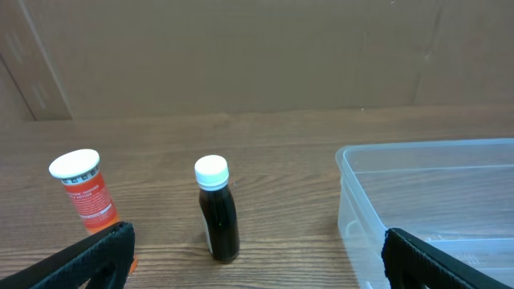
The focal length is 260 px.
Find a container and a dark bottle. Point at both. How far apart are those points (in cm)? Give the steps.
Container: at (430, 188), depth ~ 30.7 cm
Dark bottle: at (211, 168), depth ~ 23.1 cm
Offset in the image plane ~ 24.8 cm
Depth offset = 30.7 - 23.1 = 7.6 cm
Straight-line distance = sqrt(offset in the image plane**2 + depth offset**2) = sqrt(24.8**2 + 7.6**2) = 25.9 cm
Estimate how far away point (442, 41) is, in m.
0.542
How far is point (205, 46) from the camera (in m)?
0.537
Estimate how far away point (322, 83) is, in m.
0.586
